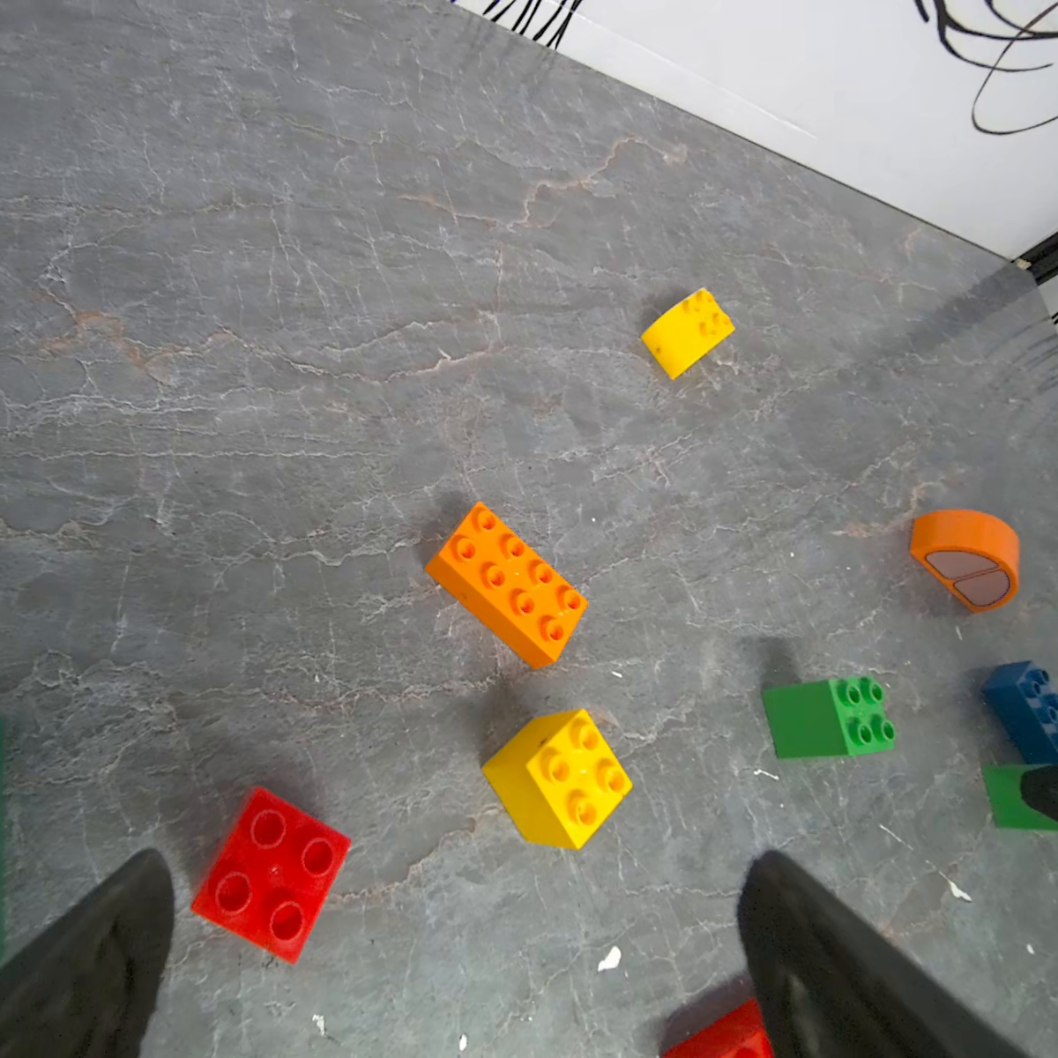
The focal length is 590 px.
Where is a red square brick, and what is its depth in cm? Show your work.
Location: (272, 875)
Edge pixels: (223, 848), (324, 900)
Apparent size = sqrt((324 - 223)^2 + (900 - 848)^2) = 114 px
True size: about 3.1 cm
Distance = focal length * true size / apparent size = 590 * 3.1 / 114 = 16.0 cm
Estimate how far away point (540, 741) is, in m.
0.211
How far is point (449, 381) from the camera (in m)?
0.287
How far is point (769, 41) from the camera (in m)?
0.457
